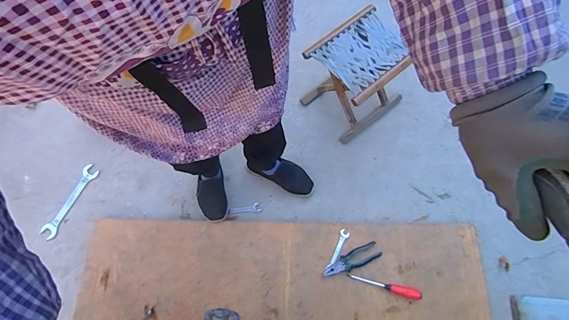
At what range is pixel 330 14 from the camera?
57.07 inches

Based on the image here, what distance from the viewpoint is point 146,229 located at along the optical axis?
1.105m

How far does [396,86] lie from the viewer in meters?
1.224

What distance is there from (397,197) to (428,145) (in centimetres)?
22.0

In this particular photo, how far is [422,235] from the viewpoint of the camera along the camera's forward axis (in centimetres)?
105.3

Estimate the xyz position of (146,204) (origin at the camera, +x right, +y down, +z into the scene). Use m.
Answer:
(-0.487, 0.158, 1.152)

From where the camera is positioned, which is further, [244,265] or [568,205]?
[244,265]

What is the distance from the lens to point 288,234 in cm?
108.7

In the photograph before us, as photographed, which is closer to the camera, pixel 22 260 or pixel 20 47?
pixel 20 47

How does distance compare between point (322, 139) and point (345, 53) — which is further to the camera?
point (322, 139)

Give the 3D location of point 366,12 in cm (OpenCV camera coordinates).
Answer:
(26.6, -47.9, 105.8)

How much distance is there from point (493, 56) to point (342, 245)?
89.6cm

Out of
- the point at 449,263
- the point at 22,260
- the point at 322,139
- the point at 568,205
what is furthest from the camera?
the point at 322,139

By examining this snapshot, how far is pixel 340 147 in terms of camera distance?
3.960 feet

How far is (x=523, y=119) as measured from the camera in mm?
240

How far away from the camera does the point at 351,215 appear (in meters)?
1.111

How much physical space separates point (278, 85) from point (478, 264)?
2.800 ft

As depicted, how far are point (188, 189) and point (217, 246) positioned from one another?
23.1 centimetres

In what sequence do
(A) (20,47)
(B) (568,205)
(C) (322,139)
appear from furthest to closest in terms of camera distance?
(C) (322,139), (B) (568,205), (A) (20,47)

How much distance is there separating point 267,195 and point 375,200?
377 millimetres

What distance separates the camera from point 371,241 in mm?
1054

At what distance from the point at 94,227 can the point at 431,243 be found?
113.2 centimetres

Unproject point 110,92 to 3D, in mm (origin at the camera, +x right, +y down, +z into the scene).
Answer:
(-243, -94, 454)
